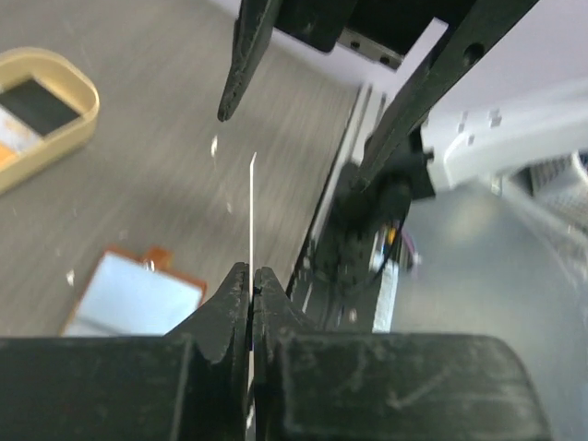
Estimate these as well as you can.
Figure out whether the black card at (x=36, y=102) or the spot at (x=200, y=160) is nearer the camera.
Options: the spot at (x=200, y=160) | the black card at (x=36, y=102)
the black card at (x=36, y=102)
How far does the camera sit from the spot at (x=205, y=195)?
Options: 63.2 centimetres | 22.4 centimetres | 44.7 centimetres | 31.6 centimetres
44.7 centimetres
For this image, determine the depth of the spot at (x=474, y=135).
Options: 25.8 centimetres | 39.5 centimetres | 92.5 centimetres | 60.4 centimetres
39.5 centimetres
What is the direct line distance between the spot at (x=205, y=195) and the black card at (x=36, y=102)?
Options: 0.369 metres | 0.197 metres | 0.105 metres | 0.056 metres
0.197 metres
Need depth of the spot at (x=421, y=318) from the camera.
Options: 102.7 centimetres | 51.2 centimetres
51.2 centimetres
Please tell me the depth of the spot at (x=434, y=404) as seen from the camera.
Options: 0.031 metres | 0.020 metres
0.031 metres
